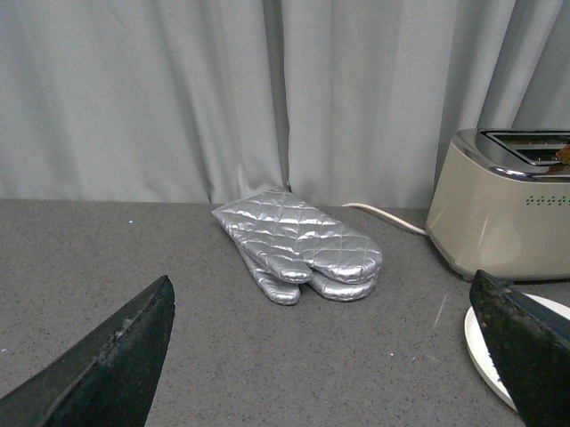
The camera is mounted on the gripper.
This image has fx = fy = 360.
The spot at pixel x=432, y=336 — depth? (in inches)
17.1 in
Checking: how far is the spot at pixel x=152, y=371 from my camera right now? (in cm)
8.6 cm
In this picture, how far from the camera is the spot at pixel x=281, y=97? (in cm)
58.7 cm
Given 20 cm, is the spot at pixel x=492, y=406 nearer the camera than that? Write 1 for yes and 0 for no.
0
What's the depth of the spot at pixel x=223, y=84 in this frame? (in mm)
575 mm
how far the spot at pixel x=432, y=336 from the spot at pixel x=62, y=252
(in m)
0.550 m
